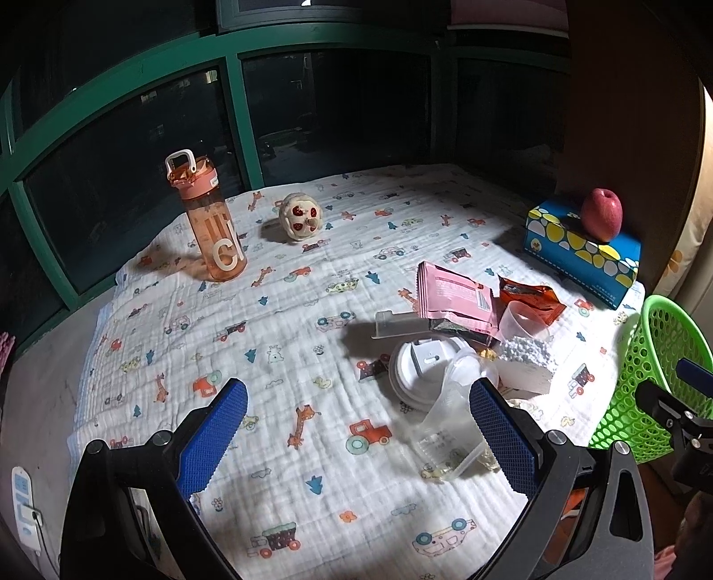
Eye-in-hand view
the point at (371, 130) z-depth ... 0.67 m
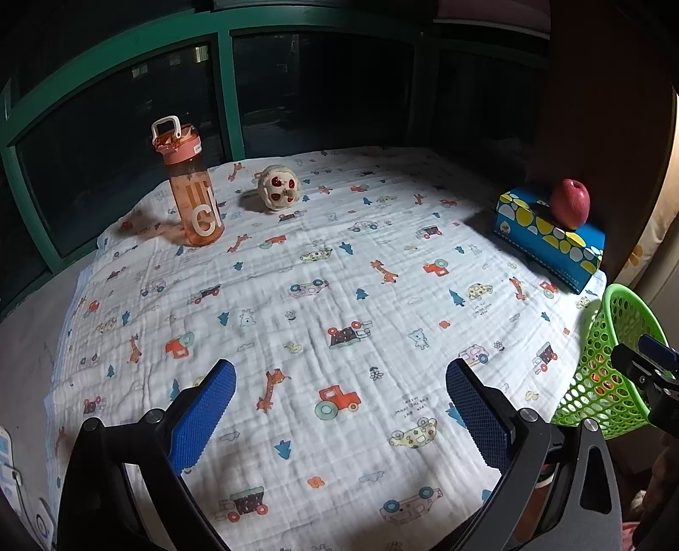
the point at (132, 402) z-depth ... 0.22 m
